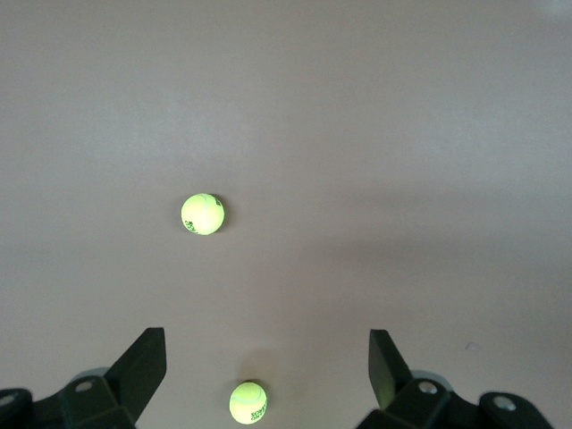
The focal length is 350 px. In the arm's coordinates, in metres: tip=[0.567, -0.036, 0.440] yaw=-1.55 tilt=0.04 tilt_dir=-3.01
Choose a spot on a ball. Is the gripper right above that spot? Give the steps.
Ball: at (201, 212)
Where the gripper would land: (282, 222)
Error right in the image ≈ -0.126 m
Error up in the image ≈ 0.026 m
Image right, in the arm's axes = (cos(yaw), sin(yaw)) = (cos(-1.55), sin(-1.55)) = (0.021, -1.000)
Image up, in the arm's axes = (-sin(yaw), cos(yaw)) = (1.000, 0.021)
Move = error right × image right + error up × image up = -0.126 × (0.021, -1.000) + 0.026 × (1.000, 0.021) = (0.023, 0.127) m
Goal = tip + move = (0.567, -0.036) + (0.023, 0.127) = (0.590, 0.091) m
Length of the move = √(0.023² + 0.127²) = 0.129 m
Lined up (within 0.02 m)? 0.129 ≥ 0.02, so no
